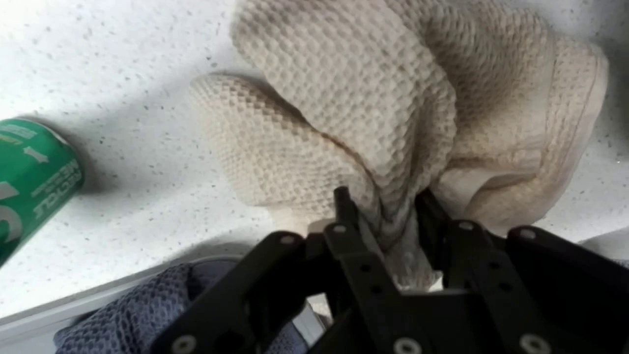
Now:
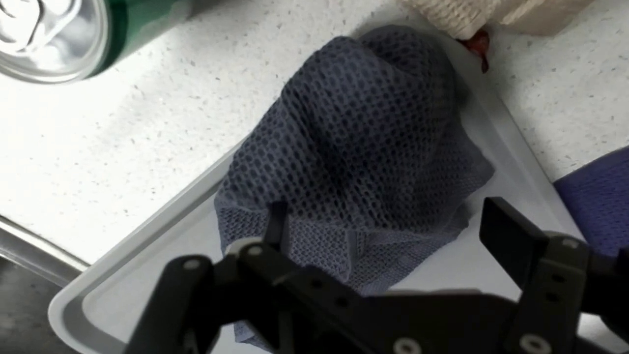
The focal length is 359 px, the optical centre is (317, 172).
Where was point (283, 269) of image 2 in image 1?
on the gripper
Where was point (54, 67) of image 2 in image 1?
out of view
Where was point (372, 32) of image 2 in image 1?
[212, 266]
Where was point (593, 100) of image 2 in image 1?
hidden
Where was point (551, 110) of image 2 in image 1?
hidden
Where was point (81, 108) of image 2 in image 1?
out of view
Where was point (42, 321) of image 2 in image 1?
out of view
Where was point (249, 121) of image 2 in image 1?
[109, 273]
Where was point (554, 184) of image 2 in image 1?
out of view
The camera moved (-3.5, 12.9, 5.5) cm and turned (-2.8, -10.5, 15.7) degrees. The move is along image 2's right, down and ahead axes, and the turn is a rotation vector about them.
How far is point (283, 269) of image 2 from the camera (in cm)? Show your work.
In image 1: it moves with the camera, so can't triangulate
Depth ≈ 10.2 cm
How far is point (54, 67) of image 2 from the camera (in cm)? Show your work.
In image 1: out of view, so can't triangulate
Depth ≈ 11.8 cm
